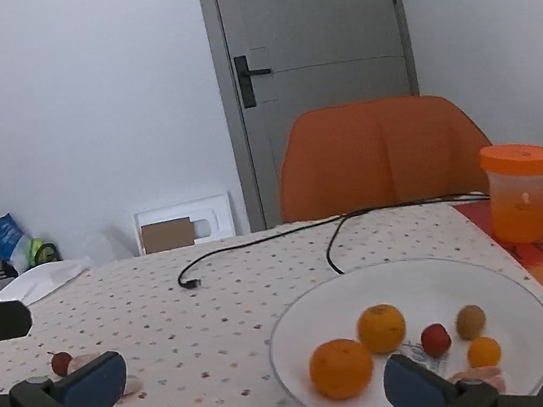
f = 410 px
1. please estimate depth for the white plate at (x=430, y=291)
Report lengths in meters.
0.33
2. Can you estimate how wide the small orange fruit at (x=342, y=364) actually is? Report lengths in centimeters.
4
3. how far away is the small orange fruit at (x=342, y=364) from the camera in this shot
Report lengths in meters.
0.24
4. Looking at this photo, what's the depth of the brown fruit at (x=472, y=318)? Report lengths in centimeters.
27
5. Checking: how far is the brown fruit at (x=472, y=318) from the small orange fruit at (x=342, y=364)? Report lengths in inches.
4
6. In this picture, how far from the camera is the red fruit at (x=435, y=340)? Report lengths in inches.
10
